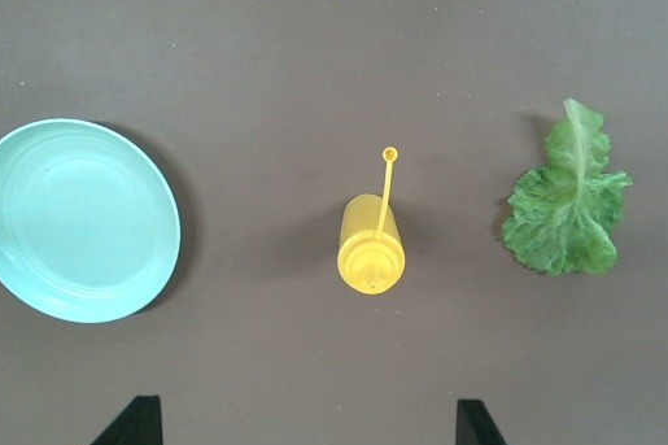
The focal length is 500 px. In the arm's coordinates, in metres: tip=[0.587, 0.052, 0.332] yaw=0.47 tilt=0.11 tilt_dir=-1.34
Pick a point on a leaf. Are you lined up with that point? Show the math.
Leaf: at (567, 205)
Going straight down, the gripper lands at: (336, 246)
Offset right in the image ≈ 0.209 m
Offset up in the image ≈ 0.010 m
Image right, in the arm's axes = (cos(yaw), sin(yaw)) = (cos(0.47), sin(0.47)) = (0.892, 0.453)
Image up, in the arm's axes = (-sin(yaw), cos(yaw)) = (-0.453, 0.892)
Move = offset right × image right + offset up × image up = 0.209 × (0.892, 0.453) + 0.010 × (-0.453, 0.892) = (0.182, 0.104) m
New position = tip + move = (0.587, 0.052) + (0.182, 0.104) = (0.769, 0.156) m
Length of the move = √(0.182² + 0.104²) = 0.210 m
Lined up (within 0.02 m)? 0.210 ≥ 0.02, so no
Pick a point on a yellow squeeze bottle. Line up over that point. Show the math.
Yellow squeeze bottle: at (371, 252)
Going straight down, the gripper lands at: (336, 246)
Offset right in the image ≈ 0.024 m
Offset up in the image ≈ 0.003 m
Image right, in the arm's axes = (cos(yaw), sin(yaw)) = (cos(0.47), sin(0.47)) = (0.892, 0.453)
Image up, in the arm's axes = (-sin(yaw), cos(yaw)) = (-0.453, 0.892)
Move = offset right × image right + offset up × image up = 0.024 × (0.892, 0.453) + 0.003 × (-0.453, 0.892) = (0.020, 0.014) m
New position = tip + move = (0.587, 0.052) + (0.020, 0.014) = (0.607, 0.066) m
Length of the move = √(0.020² + 0.014²) = 0.024 m
Lined up already (within 0.02 m)? 0.024 ≥ 0.02, so no
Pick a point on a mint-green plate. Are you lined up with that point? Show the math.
Mint-green plate: at (74, 212)
Going straight down, the gripper lands at: (336, 246)
Offset right in the image ≈ -0.260 m
Offset up in the image ≈ 0.007 m
Image right, in the arm's axes = (cos(yaw), sin(yaw)) = (cos(0.47), sin(0.47)) = (0.892, 0.453)
Image up, in the arm's axes = (-sin(yaw), cos(yaw)) = (-0.453, 0.892)
Move = offset right × image right + offset up × image up = -0.260 × (0.892, 0.453) + 0.007 × (-0.453, 0.892) = (-0.235, -0.112) m
New position = tip + move = (0.587, 0.052) + (-0.235, -0.112) = (0.352, -0.060) m
Length of the move = √((-0.235)² + (-0.112)²) = 0.260 m
Lined up (within 0.02 m)? 0.260 ≥ 0.02, so no
